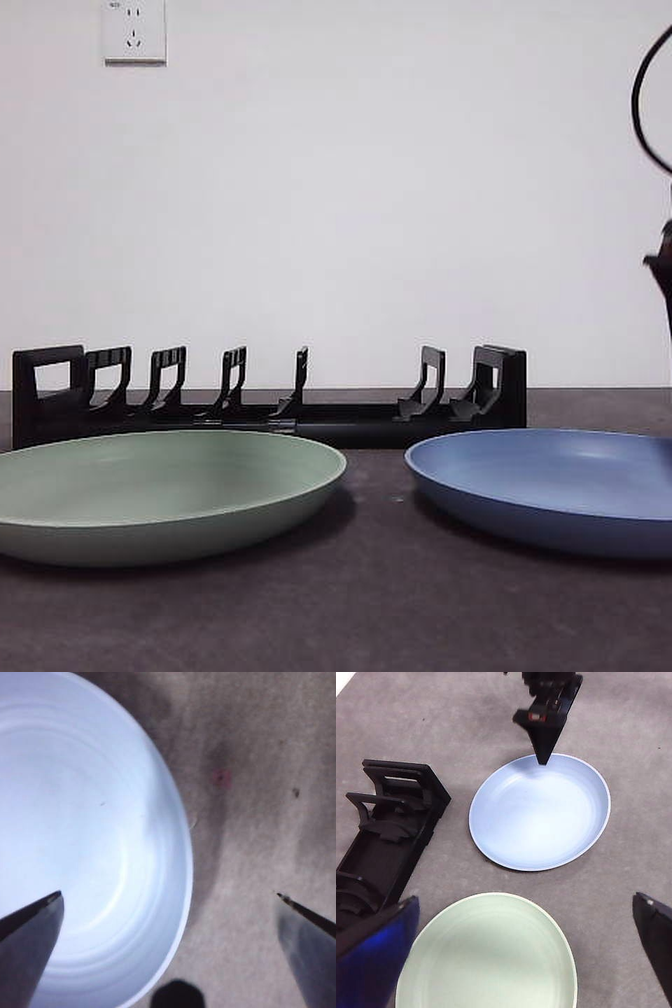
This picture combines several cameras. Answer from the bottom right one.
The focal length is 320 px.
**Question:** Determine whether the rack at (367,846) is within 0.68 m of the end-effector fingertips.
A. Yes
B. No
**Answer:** A. Yes

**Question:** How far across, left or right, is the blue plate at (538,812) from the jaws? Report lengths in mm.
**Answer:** right: 17 mm

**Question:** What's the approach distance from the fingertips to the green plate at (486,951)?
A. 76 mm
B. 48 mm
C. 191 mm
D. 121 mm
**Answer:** C. 191 mm

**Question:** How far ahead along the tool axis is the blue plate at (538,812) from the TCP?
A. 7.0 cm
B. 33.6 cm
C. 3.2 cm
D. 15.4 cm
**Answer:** B. 33.6 cm

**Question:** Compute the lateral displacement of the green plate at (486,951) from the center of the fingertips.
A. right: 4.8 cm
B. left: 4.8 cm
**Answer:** B. left: 4.8 cm

